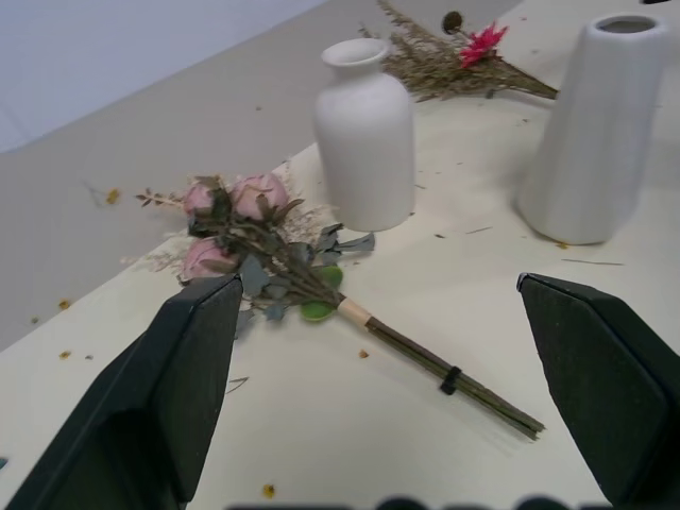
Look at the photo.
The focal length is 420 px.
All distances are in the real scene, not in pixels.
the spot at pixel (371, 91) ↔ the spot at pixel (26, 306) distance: 0.339 metres
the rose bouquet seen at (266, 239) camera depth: 0.301 metres
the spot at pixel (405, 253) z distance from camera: 0.329 metres
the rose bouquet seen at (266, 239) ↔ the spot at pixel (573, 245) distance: 0.224 metres
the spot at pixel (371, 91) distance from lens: 0.280 metres
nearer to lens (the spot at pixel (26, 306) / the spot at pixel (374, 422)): the spot at pixel (374, 422)
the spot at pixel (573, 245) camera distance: 0.304 metres
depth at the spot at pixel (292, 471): 0.227 metres
